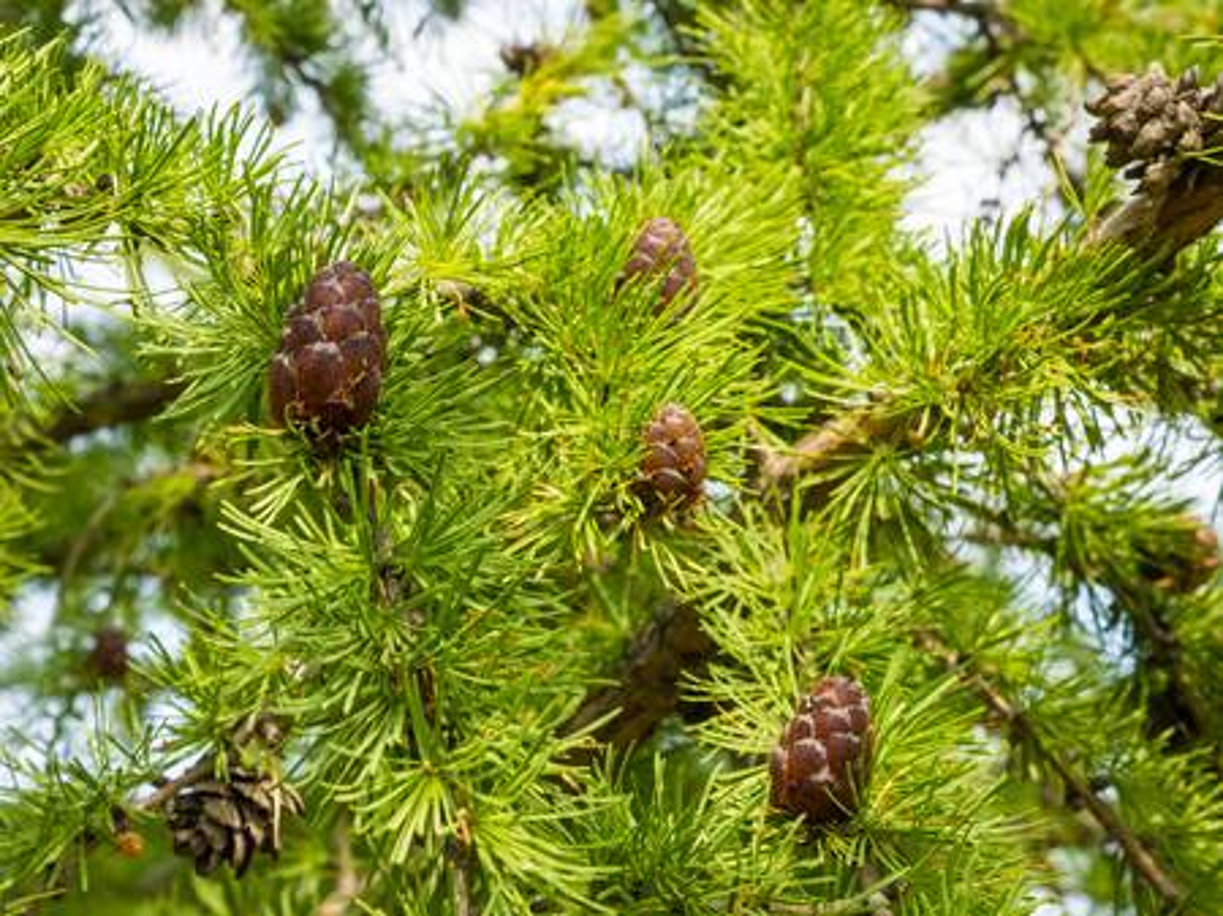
The span of the pine cone at (330,354) along its longest direction is three centimetres.
The pine cone at (330,354) is roughly two centimetres across.
